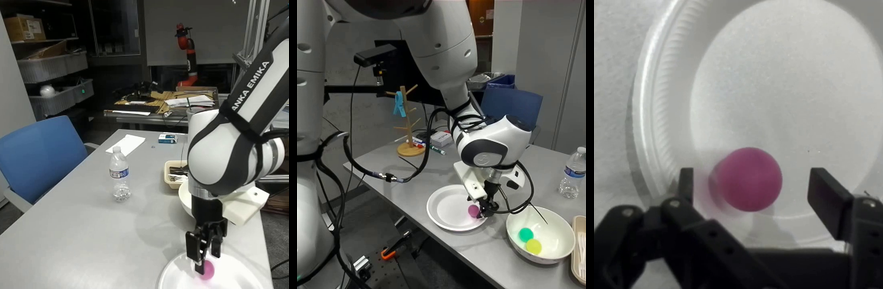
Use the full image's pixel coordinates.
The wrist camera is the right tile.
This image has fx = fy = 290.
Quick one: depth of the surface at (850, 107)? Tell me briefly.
Depth: 22.4 centimetres.
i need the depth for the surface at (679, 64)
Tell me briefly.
Looks like 16.9 centimetres.
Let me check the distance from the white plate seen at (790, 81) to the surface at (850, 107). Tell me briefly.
I'd say 5.1 centimetres.
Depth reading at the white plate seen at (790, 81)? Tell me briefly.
It's roughly 20.6 centimetres from the lens.
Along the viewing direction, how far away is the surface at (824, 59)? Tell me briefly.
The surface at (824, 59) sits about 21.3 centimetres away.
